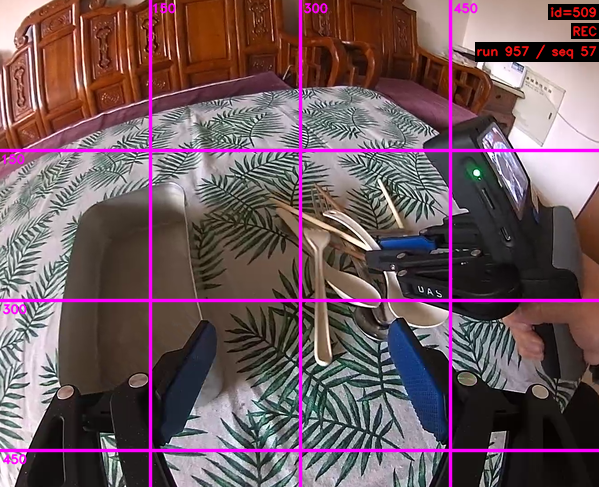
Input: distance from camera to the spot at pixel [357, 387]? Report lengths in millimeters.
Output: ~191mm.
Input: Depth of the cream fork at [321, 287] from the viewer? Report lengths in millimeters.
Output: ~240mm.
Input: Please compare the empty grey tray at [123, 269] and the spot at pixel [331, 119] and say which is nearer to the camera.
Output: The empty grey tray at [123, 269].
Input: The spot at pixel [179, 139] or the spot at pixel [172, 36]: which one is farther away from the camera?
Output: The spot at pixel [172, 36].
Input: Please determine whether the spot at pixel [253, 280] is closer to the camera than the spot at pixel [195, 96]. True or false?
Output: True.
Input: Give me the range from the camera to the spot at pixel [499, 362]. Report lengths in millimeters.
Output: ~200mm.
